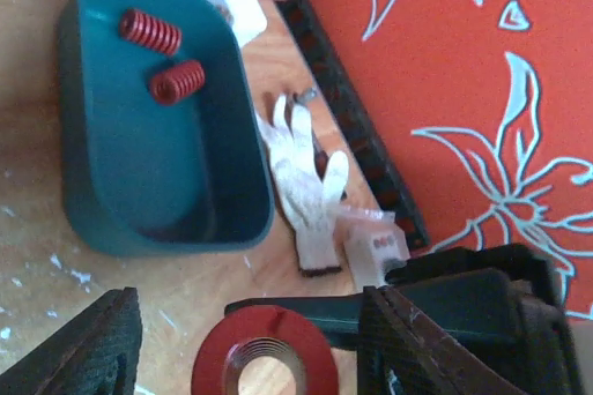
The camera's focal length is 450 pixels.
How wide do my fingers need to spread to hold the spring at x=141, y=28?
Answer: 0.028 metres
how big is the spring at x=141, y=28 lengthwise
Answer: 0.059 metres
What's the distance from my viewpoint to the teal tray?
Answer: 0.384 metres
